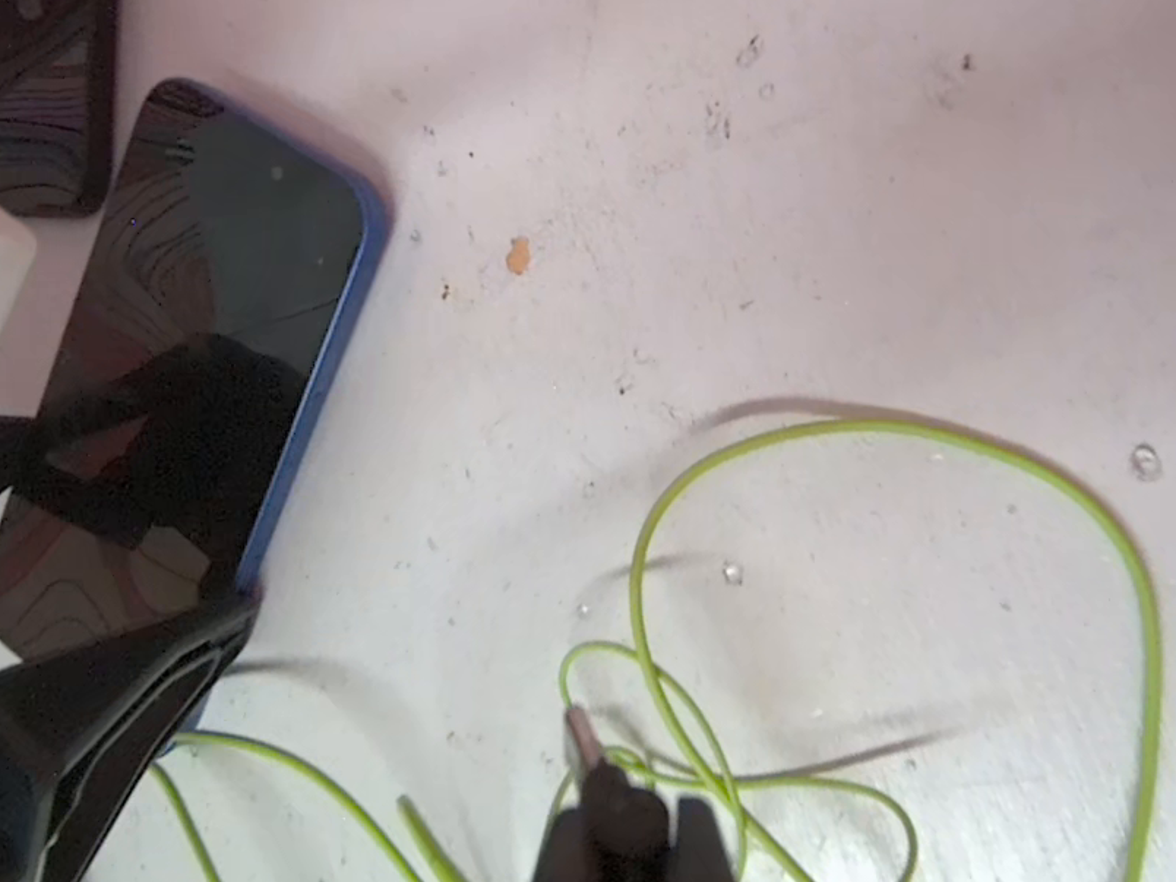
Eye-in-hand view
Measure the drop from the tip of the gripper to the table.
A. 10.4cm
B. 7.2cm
A.
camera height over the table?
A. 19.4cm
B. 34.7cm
A.
